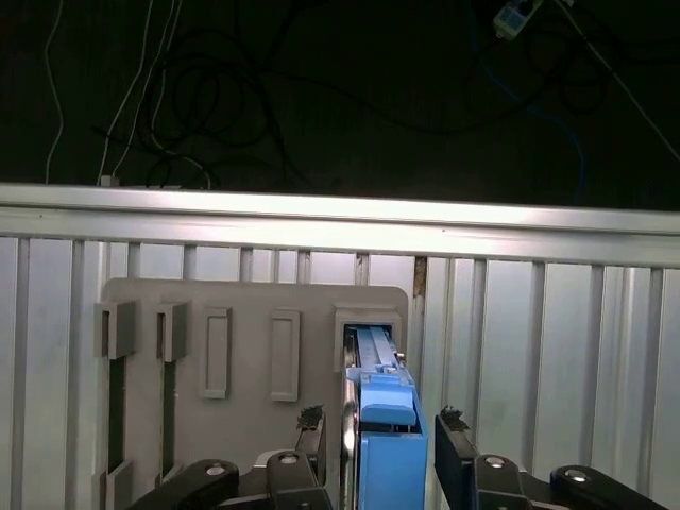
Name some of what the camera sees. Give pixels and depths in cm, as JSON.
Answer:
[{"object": "disk", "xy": [350, 425], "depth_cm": 13.8}, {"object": "grey holder", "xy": [251, 319], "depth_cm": 28.1}]

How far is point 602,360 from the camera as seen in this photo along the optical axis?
0.933 feet

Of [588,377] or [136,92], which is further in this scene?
[136,92]

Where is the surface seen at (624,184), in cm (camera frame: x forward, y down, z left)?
(108.8, -19.9, -74.4)

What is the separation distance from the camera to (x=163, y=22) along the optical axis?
112.6 centimetres

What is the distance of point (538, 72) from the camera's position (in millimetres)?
1082

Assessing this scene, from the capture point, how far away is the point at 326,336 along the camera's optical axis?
28.0 cm

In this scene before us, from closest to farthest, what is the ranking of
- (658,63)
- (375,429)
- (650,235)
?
(375,429) < (650,235) < (658,63)

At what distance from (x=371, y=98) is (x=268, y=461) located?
1104 millimetres

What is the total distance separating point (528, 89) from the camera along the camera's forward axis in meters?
1.08

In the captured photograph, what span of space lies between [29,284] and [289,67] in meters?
0.97

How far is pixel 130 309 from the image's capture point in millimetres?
275

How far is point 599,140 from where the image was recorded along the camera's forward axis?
3.558 ft

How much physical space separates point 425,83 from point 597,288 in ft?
3.08

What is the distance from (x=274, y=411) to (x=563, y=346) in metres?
0.20

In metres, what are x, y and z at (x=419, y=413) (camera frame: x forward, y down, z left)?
(0.132, 0.048, -0.025)

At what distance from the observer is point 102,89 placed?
3.746ft

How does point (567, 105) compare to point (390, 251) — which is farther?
point (567, 105)
